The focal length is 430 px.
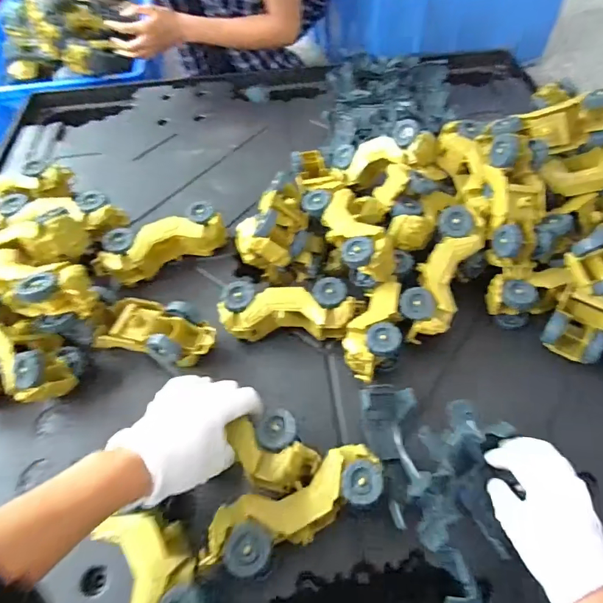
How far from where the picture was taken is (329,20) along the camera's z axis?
105.3 centimetres

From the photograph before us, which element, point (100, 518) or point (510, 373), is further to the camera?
point (510, 373)

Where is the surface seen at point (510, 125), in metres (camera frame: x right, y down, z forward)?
(0.271, -0.230, 0.513)

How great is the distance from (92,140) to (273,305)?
56.6 cm

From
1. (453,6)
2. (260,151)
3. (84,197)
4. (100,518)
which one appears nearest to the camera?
(100,518)

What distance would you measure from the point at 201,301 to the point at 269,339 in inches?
4.29

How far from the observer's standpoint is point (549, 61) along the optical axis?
1093 millimetres

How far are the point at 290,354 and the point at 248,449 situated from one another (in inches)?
6.05

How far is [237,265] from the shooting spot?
0.619 meters

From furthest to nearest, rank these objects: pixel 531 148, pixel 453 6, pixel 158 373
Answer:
pixel 453 6 → pixel 158 373 → pixel 531 148

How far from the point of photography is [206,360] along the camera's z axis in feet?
1.769

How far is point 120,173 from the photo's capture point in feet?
2.542

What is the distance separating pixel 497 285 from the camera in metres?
0.505

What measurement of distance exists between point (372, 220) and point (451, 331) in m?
0.186

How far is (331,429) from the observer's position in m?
0.479

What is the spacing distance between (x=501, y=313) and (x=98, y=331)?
492mm

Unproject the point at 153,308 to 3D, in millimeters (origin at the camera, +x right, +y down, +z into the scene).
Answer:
(-176, 6, 540)

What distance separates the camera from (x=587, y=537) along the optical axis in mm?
332

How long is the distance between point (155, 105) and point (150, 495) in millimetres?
768

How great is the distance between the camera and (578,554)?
328mm

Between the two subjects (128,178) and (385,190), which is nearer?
(385,190)

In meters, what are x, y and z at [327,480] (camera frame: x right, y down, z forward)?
(0.026, 0.164, 0.405)

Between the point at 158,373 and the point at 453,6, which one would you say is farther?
the point at 453,6
